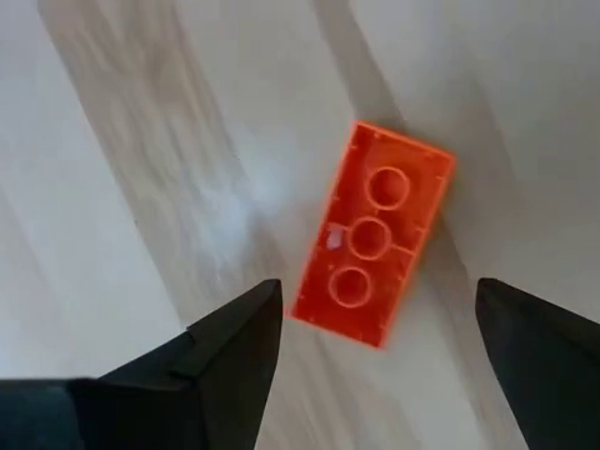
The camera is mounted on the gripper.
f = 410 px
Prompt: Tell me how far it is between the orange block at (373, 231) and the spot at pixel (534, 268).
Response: 6.3 cm

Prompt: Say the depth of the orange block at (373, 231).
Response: 11.9 cm

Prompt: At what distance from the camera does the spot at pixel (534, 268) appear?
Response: 13.3 cm

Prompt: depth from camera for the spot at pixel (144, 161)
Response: 15.3 cm

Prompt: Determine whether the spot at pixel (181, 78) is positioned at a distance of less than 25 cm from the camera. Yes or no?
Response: yes

